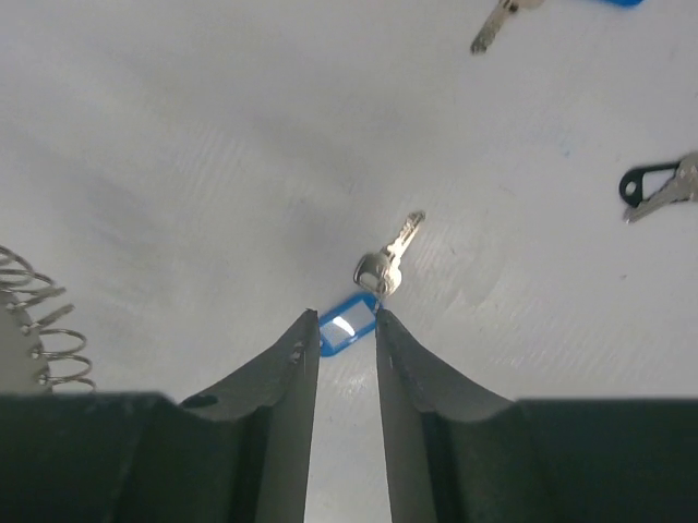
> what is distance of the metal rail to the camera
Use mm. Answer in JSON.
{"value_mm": null}
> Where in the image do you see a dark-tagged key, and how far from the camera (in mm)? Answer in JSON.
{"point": [658, 187], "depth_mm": 227}
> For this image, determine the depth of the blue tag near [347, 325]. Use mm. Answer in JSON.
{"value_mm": 241}
